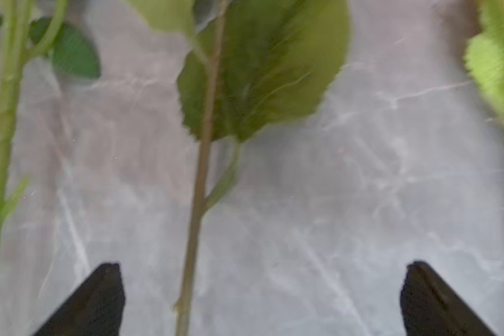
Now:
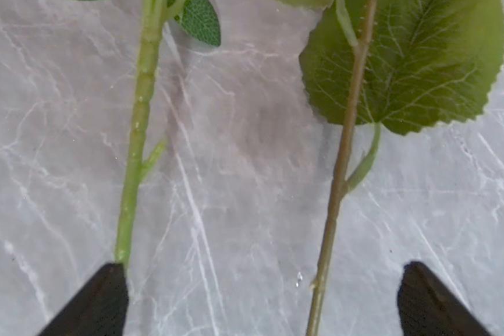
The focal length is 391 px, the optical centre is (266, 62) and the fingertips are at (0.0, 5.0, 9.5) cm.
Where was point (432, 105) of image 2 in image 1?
[265, 110]
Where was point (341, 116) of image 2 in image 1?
[204, 132]
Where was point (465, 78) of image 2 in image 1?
[298, 81]
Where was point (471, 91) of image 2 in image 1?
[303, 92]
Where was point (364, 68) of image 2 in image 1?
[216, 83]
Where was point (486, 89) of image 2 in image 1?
[322, 89]
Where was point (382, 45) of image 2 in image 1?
[239, 59]
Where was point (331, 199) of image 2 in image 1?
[193, 219]
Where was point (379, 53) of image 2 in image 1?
[236, 67]
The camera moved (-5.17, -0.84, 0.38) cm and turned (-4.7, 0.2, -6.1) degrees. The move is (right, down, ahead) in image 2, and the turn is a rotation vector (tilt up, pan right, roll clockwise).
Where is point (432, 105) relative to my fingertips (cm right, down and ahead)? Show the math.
In image 1: (265, 110)
Lens distortion: small
Corrected for the turn = (265, 110) rotated by (4.7, -0.2, 6.1) degrees = (260, 77)
Shift in x = 260 − 432 = -172 px
Pixels from centre = 260 − 266 = -6 px
Depth = (focal length × move right − pixels from centre × move ahead) / shift = (391 × (-5.17) − (-6) × 0.38) / (-172) = (-2021.47 − (-2.28)) / (-172) = -2019.19 / (-172) = 11.7 cm
Right of the camera = (x − centre x) × depth / focal length = (432 − 266) × 11.7 / 391 = 5.0 cm
Down from the camera = (y − centre y) × depth / focal length = (105 − 62) × 11.7 / 391 = 1.3 cm
Offset = (right, down, depth) − fingertips = (5.0, 1.3, 11.7) − (0.0, 5.0, 9.5) = (5.0, -3.7, 2.2) cm
Between the fingers? no
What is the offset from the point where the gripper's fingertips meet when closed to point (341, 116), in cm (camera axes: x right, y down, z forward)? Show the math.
In image 1: (204, 132)
Lens distortion: small
Corrected for the turn = (204, 132) rotated by (4.7, -0.2, 6.1) degrees = (198, 92)
Shift in x = 198 − 341 = -143 px
Pixels from centre = 198 − 266 = -68 px
Depth = (focal length × move right − pixels from centre × move ahead) / shift = (391 × (-5.17) − (-68) × 0.38) / (-143) = (-2021.47 − (-25.84)) / (-143) = -1995.63 / (-143) = 14.0 cm
Right of the camera = (x − centre x) × depth / focal length = (341 − 266) × 14.0 / 391 = 2.7 cm
Down from the camera = (y − centre y) × depth / focal length = (116 − 62) × 14.0 / 391 = 1.9 cm
Offset = (right, down, depth) − fingertips = (2.7, 1.9, 14.0) − (0.0, 5.0, 9.5) = (2.7, -3.1, 4.5) cm
Between the fingers? no
